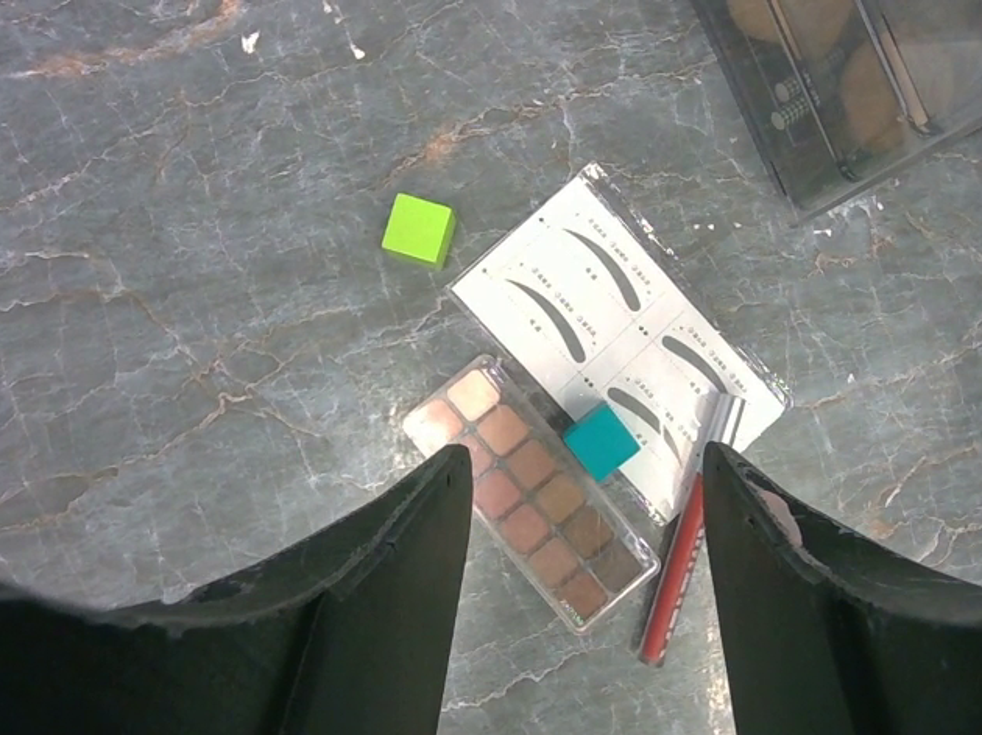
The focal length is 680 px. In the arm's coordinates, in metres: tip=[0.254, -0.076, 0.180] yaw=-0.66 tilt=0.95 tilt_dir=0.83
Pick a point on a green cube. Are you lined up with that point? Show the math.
Green cube: at (420, 229)
Where the gripper would land if it went straight down: (549, 436)
Error right in the picture: about -0.056 m
Error up in the picture: about 0.090 m
Picture right, in the arm's axes = (cos(yaw), sin(yaw)) = (cos(-0.66), sin(-0.66)) = (0.790, -0.613)
Picture up, in the arm's axes = (-sin(yaw), cos(yaw)) = (0.613, 0.790)
Move = error right * picture right + error up * picture up = -0.056 * (0.790, -0.613) + 0.090 * (0.613, 0.790) = (0.011, 0.105) m
Target = tip + move = (0.254, -0.076) + (0.011, 0.105) = (0.265, 0.029) m
Length of the move = sqrt(0.011^2 + 0.105^2) = 0.106 m
Lined up (within 0.02 m)? 0.106 >= 0.02, so no
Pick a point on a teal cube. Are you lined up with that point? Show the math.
Teal cube: at (600, 444)
Where the gripper would land if it went straight down: (549, 436)
Error right in the picture: about 0.021 m
Error up in the picture: about -0.003 m
Picture right, in the arm's axes = (cos(yaw), sin(yaw)) = (cos(-0.66), sin(-0.66)) = (0.790, -0.613)
Picture up, in the arm's axes = (-sin(yaw), cos(yaw)) = (0.613, 0.790)
Move = error right * picture right + error up * picture up = 0.021 * (0.790, -0.613) + (-0.003) * (0.613, 0.790) = (0.015, -0.015) m
Target = tip + move = (0.254, -0.076) + (0.015, -0.015) = (0.269, -0.091) m
Length of the move = sqrt(0.015^2 + (-0.015)^2) = 0.021 m
Lined up (within 0.02 m)? 0.021 >= 0.02, so no
